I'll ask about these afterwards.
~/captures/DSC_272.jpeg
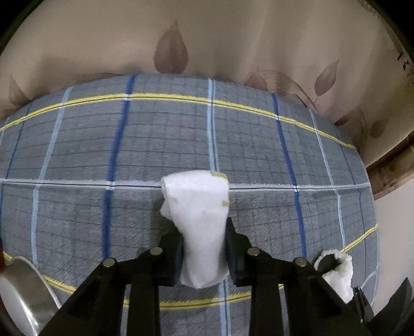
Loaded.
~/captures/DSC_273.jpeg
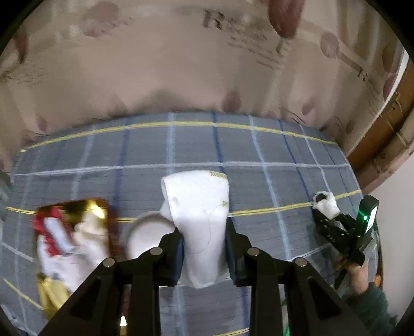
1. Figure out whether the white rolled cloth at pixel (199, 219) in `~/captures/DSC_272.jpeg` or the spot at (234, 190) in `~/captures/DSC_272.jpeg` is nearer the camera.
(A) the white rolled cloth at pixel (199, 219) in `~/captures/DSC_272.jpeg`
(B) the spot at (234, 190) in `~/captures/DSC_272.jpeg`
A
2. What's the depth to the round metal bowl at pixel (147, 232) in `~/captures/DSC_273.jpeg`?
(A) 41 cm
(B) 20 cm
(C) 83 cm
B
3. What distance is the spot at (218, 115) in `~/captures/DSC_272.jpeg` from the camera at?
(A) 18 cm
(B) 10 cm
A
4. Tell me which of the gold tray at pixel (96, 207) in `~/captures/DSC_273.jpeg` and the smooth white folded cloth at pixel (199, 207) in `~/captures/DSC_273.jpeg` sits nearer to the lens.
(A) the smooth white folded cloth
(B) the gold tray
A
